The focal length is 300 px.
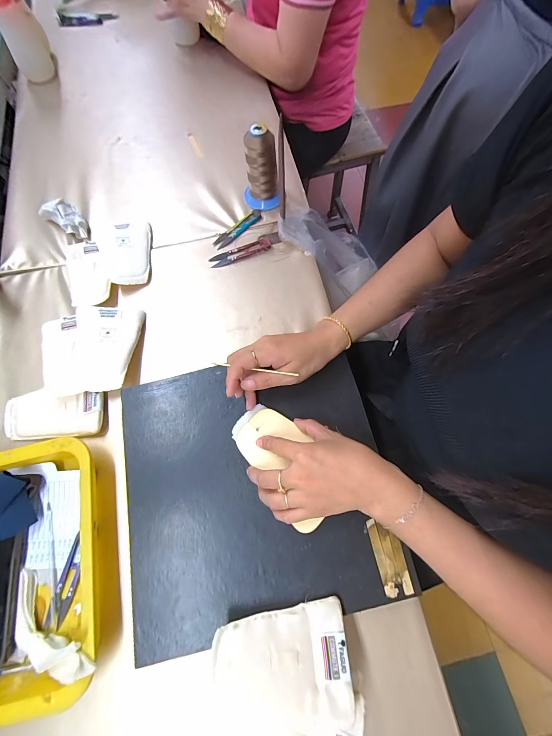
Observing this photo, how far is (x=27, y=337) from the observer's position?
0.446 meters

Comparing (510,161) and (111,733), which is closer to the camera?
(510,161)

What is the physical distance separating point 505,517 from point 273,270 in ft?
1.362

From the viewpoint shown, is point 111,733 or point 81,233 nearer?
point 111,733

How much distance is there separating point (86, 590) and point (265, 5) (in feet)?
3.273

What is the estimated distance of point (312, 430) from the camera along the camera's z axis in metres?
0.346

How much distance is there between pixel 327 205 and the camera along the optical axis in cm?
149.3

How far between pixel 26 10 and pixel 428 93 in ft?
2.567

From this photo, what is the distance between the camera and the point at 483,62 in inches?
12.73

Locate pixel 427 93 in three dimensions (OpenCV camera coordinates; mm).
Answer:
(196, -356, 394)

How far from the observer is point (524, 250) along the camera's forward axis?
173 millimetres

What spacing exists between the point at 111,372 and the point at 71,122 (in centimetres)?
57.2

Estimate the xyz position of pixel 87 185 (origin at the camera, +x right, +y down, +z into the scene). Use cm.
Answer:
(-35.2, -34.1, 56.7)

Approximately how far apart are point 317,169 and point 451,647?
4.817ft

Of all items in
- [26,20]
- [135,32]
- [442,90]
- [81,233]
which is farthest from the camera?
[135,32]

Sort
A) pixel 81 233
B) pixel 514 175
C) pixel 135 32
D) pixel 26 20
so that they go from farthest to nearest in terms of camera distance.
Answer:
1. pixel 135 32
2. pixel 26 20
3. pixel 81 233
4. pixel 514 175

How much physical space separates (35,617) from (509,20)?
799 mm

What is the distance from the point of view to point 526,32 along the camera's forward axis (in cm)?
29.5

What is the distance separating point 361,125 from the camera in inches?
35.44

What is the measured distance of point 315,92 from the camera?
2.270ft

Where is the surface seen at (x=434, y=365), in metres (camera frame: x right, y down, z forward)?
(0.128, -0.002, 0.247)

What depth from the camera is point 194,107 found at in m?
0.616

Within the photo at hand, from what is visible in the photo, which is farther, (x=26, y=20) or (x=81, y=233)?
(x=26, y=20)
